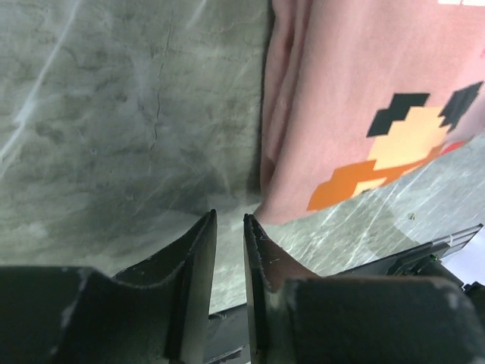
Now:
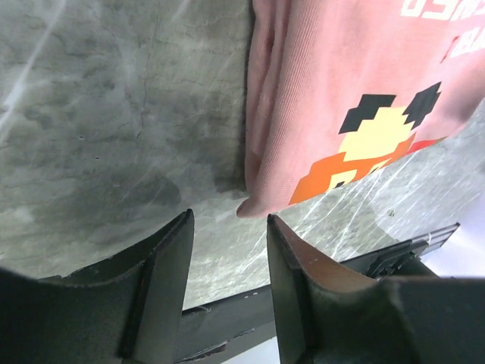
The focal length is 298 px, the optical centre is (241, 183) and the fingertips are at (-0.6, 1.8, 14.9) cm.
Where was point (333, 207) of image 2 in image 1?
[352, 212]
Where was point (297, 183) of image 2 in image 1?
[316, 189]
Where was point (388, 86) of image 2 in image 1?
[421, 84]
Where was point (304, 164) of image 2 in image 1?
[324, 169]
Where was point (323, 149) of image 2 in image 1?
[347, 153]
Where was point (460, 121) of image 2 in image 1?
out of view
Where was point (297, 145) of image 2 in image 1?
[316, 149]
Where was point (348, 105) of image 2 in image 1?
[377, 105]
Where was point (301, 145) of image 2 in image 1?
[321, 149]
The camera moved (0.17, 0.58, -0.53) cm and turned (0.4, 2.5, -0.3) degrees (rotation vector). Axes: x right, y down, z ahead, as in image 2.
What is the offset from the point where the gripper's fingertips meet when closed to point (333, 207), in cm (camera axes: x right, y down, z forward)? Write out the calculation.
Same point in image 1: (352, 212)
Lens distortion: small
Without the rotation = (352, 212) rotated by (-0.4, -2.5, 0.3) degrees = (337, 214)
Disparity in y = 214 - 207 = 7 px, too small to triangulate
Depth ~ 25.4 cm
Right of the camera = (x - centre x) * depth / focal length = (333 - 241) * 25.4 / 298 = 7.8 cm
Down from the camera = (y - centre y) * depth / focal length = (207 - 183) * 25.4 / 298 = 2.0 cm
From the fingertips = (right, down, depth) - fingertips = (7.8, 2.0, 25.4) - (-0.6, 1.8, 14.9) = (8.4, 0.2, 10.5) cm
Between the fingers? no
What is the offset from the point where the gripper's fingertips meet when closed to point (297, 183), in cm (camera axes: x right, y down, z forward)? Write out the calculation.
Same point in image 1: (316, 189)
Lens distortion: small
Without the rotation = (316, 189) rotated by (-0.4, -2.5, 0.3) degrees = (302, 191)
Disparity in y = 191 - 183 = 8 px, too small to triangulate
Depth ~ 15.0 cm
Right of the camera = (x - centre x) * depth / focal length = (297 - 241) * 15.0 / 298 = 2.8 cm
Down from the camera = (y - centre y) * depth / focal length = (183 - 183) * 15.0 / 298 = 0.0 cm
From the fingertips = (right, down, depth) - fingertips = (2.8, 0.0, 15.0) - (-0.6, 1.8, 14.9) = (3.4, -1.8, 0.1) cm
Between the fingers? maybe
